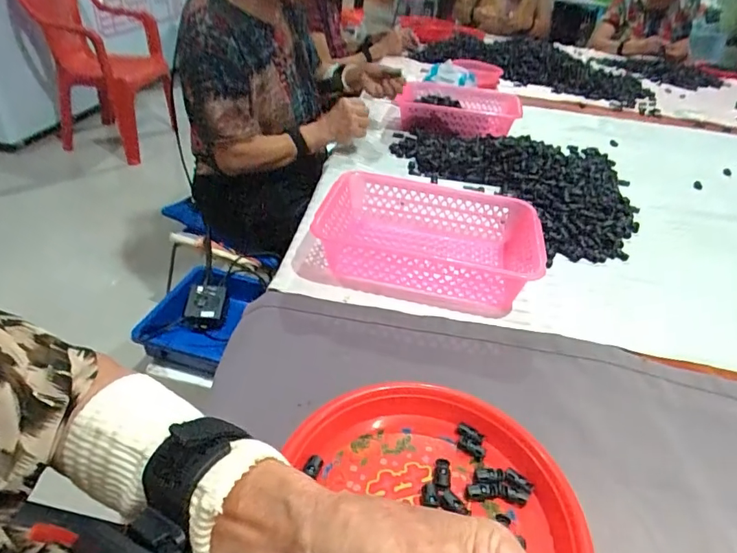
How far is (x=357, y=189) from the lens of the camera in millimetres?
807

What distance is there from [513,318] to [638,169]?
70.5cm

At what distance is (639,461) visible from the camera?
1.563 feet

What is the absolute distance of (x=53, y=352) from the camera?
10.85 inches

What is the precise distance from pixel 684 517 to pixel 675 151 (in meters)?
1.10

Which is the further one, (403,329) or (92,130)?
(92,130)

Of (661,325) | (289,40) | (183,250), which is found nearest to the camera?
(661,325)

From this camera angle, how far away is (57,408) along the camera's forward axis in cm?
26.4

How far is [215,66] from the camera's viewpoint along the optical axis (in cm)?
88.7

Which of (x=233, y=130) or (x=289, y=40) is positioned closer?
(x=233, y=130)

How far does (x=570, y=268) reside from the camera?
76.6cm

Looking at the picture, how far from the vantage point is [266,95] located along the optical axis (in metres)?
1.00

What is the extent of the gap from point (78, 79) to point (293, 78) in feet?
4.34

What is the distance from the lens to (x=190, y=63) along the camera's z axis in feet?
2.99

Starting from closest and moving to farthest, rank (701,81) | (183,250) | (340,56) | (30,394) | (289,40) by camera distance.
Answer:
1. (30,394)
2. (289,40)
3. (183,250)
4. (340,56)
5. (701,81)

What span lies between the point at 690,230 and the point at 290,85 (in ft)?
2.81

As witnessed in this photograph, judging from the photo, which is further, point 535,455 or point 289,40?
point 289,40

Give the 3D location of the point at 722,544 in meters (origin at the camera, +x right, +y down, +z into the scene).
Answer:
(0.310, 0.235, 0.421)

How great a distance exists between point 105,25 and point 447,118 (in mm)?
2008

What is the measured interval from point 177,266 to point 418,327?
79.3 centimetres

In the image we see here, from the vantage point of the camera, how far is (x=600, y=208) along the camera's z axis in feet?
2.84

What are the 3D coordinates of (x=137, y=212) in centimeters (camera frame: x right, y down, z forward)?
(-94.4, -26.4, 196.5)

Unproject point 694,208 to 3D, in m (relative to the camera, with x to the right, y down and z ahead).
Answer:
(0.669, -0.139, 0.985)
